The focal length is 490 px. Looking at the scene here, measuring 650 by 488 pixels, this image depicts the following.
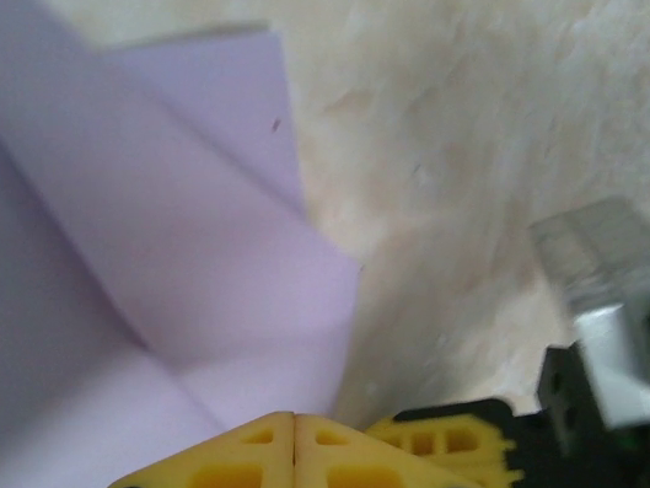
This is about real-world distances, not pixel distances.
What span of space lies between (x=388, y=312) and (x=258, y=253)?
0.066 m

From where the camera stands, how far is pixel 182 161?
0.107 m

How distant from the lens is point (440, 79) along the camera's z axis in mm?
177

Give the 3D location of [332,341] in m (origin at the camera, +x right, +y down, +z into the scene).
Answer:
(0.002, 0.031, 0.154)

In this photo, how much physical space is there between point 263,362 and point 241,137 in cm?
6.1

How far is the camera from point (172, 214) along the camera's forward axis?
0.107m

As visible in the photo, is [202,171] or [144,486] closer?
[144,486]

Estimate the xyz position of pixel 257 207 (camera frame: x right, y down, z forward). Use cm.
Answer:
(-1.8, -0.9, 12.4)

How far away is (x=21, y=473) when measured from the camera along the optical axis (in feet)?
0.295

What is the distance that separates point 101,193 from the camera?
9.5 centimetres

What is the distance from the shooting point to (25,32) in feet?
0.266

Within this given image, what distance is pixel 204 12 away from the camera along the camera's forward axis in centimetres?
10.6

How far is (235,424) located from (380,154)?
93 millimetres

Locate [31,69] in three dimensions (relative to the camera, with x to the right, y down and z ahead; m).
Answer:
(-0.052, -0.031, 0.082)

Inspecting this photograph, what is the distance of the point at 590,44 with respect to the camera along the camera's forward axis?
0.912 ft

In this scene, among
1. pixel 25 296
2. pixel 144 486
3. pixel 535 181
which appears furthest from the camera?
pixel 535 181

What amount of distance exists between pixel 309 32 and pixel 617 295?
0.094 metres

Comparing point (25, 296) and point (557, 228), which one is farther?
point (557, 228)

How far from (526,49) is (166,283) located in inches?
7.62

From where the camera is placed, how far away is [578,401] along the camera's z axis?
14.8 cm

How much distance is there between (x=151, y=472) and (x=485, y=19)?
19.4cm

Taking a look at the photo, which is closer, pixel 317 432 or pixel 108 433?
pixel 317 432

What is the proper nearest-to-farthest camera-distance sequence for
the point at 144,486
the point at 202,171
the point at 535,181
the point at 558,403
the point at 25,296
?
the point at 144,486, the point at 25,296, the point at 202,171, the point at 558,403, the point at 535,181
